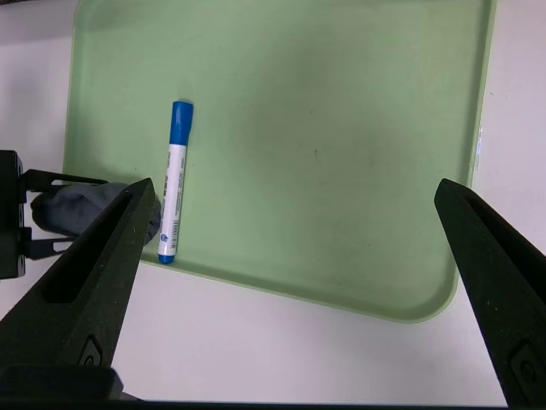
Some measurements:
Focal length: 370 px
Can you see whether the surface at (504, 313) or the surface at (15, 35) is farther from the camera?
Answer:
The surface at (15, 35)
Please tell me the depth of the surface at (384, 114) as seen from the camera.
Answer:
28.0 cm
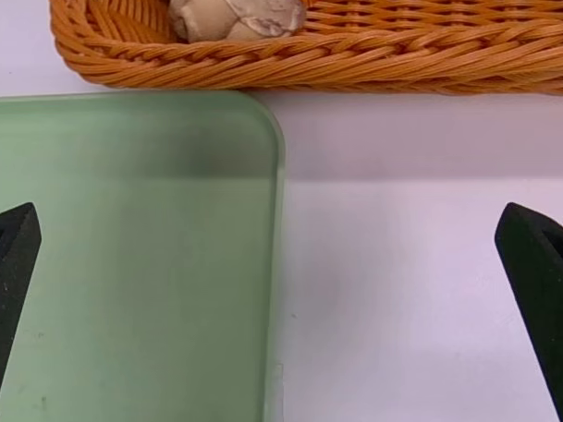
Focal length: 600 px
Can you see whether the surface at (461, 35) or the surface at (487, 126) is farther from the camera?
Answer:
The surface at (487, 126)
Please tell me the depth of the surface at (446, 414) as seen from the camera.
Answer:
25.7 cm
